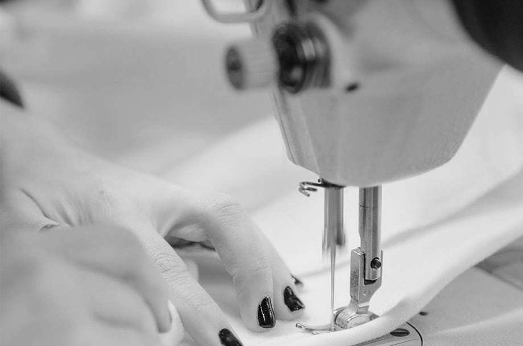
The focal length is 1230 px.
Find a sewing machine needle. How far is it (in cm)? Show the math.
Position in the image: (332, 285)
Opposite edges: (331, 329), (332, 244)
Span in pixels = sqrt((332 - 331)^2 + (329 - 244)^2) = 85 px
Physical span: about 3.0 cm
Depth = focal length * physical span / span in pixels = 1230 * 3.0 / 85 = 43.4 cm
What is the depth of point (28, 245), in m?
0.35
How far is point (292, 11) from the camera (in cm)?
38.6
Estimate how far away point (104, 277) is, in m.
0.35
